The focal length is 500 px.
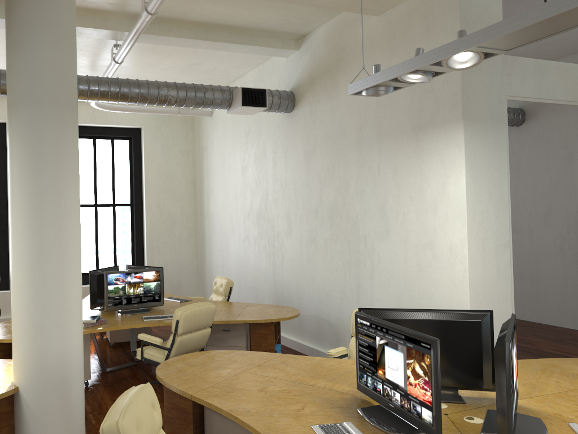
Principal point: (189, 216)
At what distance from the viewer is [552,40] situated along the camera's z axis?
7410 mm

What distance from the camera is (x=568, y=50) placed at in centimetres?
784

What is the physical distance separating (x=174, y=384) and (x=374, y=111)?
3.87 meters

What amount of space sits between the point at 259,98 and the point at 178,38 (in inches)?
52.6

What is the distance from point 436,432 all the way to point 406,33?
13.7 ft

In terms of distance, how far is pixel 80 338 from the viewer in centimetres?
378

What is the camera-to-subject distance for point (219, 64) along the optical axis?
813cm

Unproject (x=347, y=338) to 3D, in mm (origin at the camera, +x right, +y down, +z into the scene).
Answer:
(1967, 1510, 6215)

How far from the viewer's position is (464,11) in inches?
181

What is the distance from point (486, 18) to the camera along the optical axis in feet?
15.4

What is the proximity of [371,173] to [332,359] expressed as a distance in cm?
251

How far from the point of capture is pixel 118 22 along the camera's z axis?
6.22 metres

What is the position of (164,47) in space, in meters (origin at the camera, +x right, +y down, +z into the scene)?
(-0.35, -2.46, 7.25)

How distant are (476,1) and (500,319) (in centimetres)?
298

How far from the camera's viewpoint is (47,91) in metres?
3.60

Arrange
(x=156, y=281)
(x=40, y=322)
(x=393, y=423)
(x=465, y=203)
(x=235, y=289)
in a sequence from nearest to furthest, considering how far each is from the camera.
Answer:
(x=393, y=423)
(x=40, y=322)
(x=465, y=203)
(x=156, y=281)
(x=235, y=289)

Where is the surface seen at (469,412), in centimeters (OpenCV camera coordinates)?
(164, 114, 293)

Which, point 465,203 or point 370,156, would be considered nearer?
point 465,203

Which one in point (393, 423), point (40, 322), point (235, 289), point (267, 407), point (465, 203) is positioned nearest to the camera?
point (393, 423)

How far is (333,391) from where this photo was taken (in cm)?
334

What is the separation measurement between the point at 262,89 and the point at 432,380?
497cm

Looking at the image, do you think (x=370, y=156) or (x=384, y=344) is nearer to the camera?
(x=384, y=344)

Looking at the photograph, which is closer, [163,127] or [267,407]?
[267,407]
